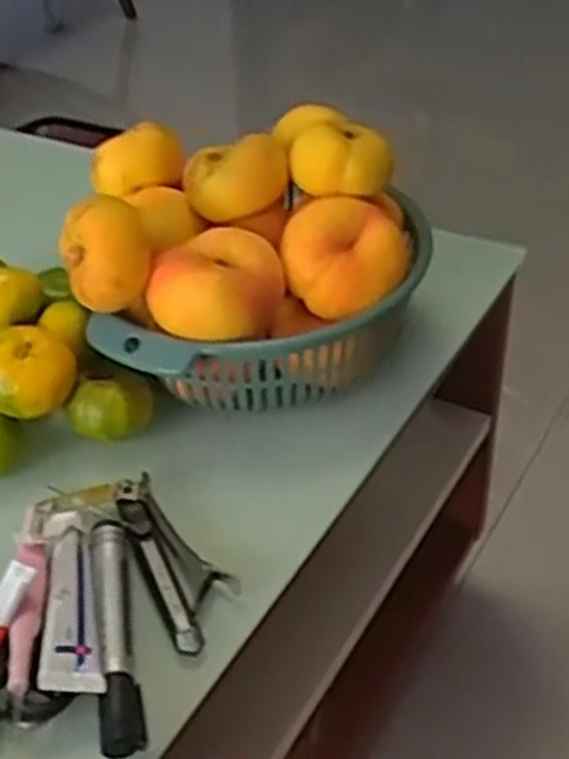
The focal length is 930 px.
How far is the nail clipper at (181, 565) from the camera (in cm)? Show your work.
Edges: (120, 480), (200, 652)
Physical size ≈ 10.2 cm
Size in pixels = √((200 − 120)² + (652 − 480)²) = 190 px
Distance = focal length × physical size / size in pixels = 930 × 10.2 / 190 = 49.9 cm
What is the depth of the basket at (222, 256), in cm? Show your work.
Edges: (57, 246), (432, 246)
Physical size ≈ 24.3 cm
Size in pixels = 432 − 57 = 375 px
Distance = focal length × physical size / size in pixels = 930 × 24.3 / 375 = 60.3 cm
